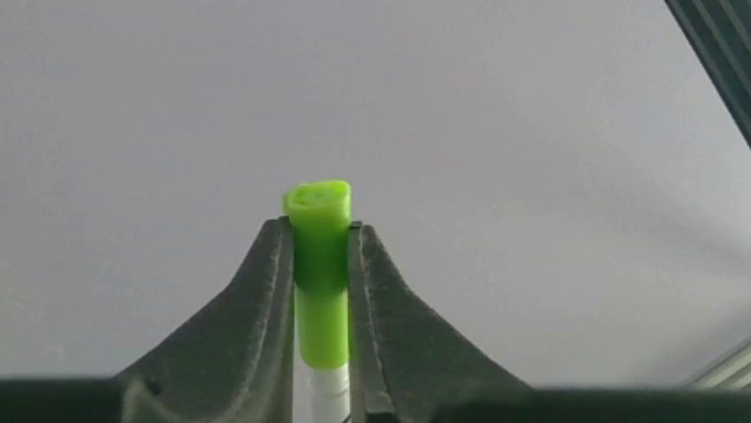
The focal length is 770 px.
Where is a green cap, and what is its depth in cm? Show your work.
Pixel: (314, 204)
Opposite edges: (317, 182), (317, 368)
Span in the image = 368 - 182 = 186 px
True span ≈ 3.2 cm
Depth = focal length × true span / span in the image = 770 × 3.2 / 186 = 13.2 cm
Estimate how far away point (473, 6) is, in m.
0.86
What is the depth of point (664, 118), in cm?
86.7
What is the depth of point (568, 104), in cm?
86.2
